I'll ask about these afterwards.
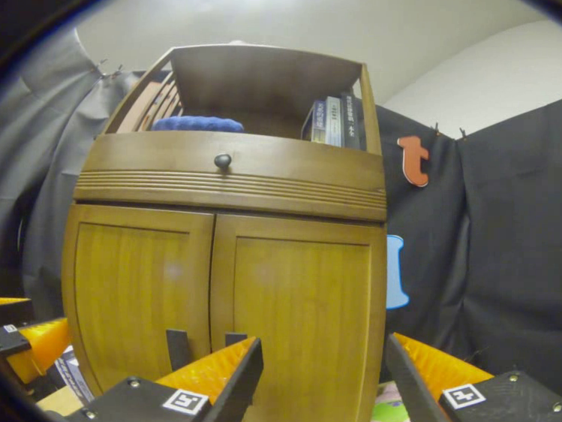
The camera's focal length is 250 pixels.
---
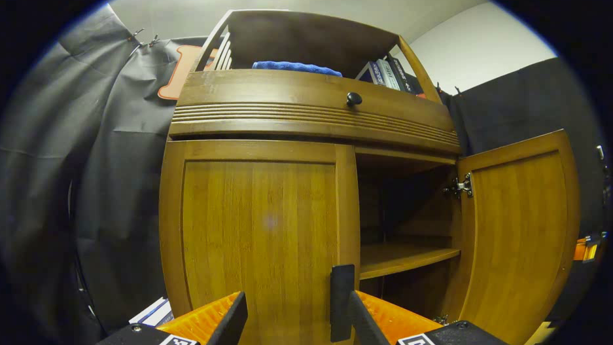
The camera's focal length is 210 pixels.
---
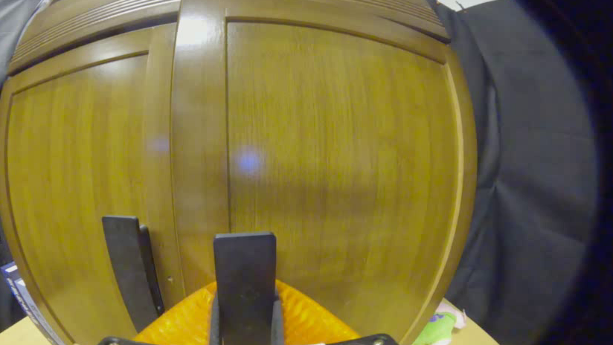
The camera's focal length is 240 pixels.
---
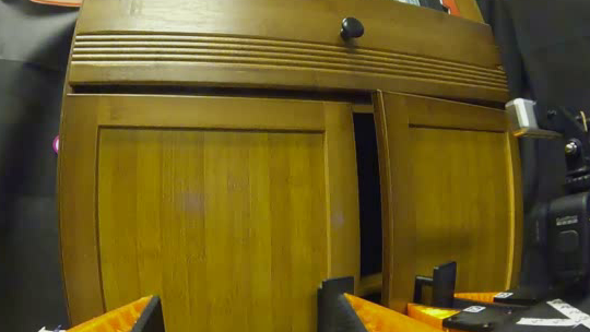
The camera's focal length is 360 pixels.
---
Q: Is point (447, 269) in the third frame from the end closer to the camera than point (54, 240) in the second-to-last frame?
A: No.
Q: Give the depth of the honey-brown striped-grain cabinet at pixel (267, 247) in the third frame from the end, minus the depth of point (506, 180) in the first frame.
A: -50.4 centimeters.
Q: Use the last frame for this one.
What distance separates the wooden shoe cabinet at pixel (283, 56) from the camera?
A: About 32.2 centimeters.
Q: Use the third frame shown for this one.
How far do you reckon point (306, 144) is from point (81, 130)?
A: About 19.2 centimeters.
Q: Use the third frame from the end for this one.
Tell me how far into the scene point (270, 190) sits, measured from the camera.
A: About 26.0 centimeters.
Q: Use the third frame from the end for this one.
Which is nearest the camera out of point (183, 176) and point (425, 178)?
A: Point (183, 176).
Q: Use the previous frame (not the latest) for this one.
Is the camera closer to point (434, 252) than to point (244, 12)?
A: No.
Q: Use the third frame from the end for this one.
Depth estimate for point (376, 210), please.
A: About 66.4 centimeters.
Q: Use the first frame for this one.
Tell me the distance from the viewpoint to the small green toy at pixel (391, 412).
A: About 35.5 centimeters.
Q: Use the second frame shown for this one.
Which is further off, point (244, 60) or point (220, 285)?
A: Point (244, 60).
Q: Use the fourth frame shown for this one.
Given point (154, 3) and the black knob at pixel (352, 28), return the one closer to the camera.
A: Point (154, 3).
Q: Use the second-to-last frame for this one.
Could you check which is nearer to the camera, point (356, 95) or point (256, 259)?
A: Point (256, 259).
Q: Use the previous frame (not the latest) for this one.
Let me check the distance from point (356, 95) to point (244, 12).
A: About 11.0 centimeters.
